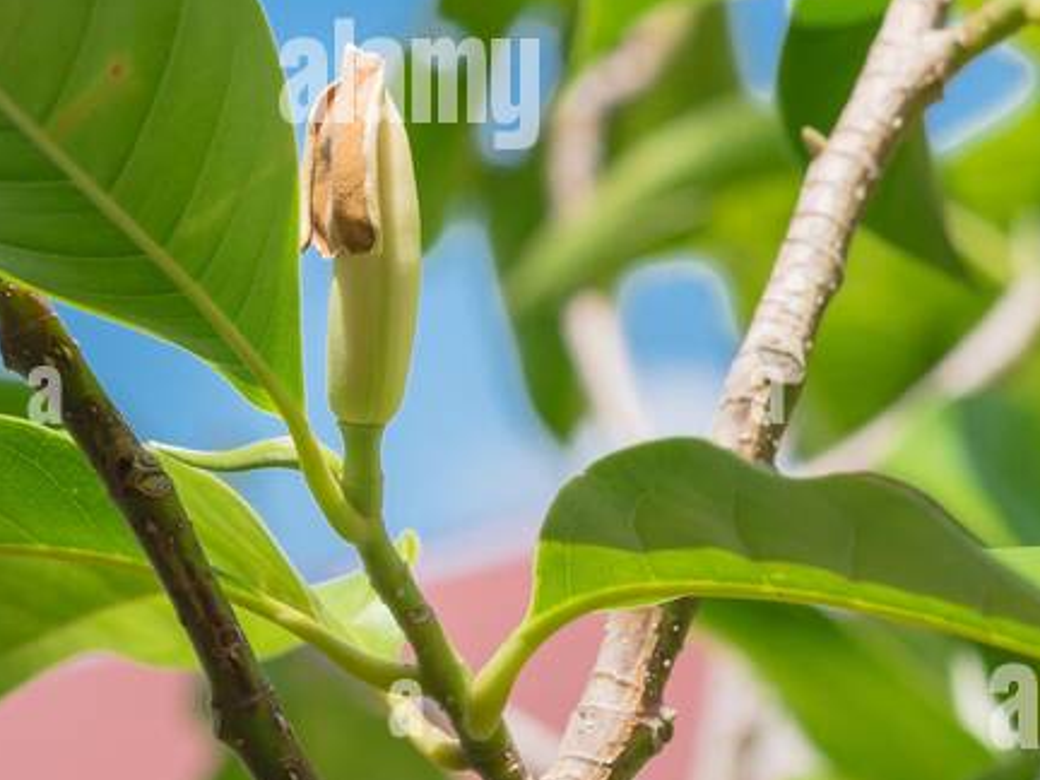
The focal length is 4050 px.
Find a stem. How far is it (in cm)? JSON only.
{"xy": [215, 646], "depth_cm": 35.6}
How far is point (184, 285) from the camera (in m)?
0.370
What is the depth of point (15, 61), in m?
0.341
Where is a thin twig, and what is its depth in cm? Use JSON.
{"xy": [810, 268], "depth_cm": 43.8}
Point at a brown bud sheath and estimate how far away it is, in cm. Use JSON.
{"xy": [367, 239], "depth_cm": 38.3}
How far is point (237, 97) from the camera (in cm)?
36.0
